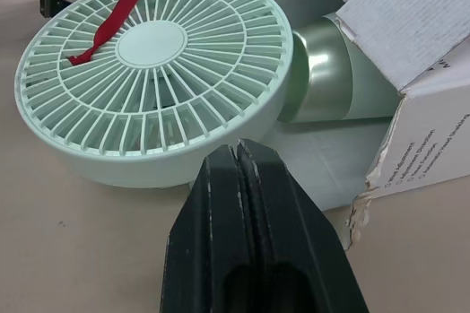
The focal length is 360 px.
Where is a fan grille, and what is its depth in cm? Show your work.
Pixel: (149, 97)
Endpoints: (16, 97), (290, 32)
Apparent span = √((290 − 16)² + (97 − 32)²) = 282 px
Actual span ≈ 12.7 cm
Depth = focal length × actual span / apparent span = 360 × 12.7 / 282 = 16.2 cm
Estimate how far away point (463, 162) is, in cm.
17.9
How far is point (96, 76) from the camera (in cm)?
16.1
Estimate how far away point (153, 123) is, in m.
0.143
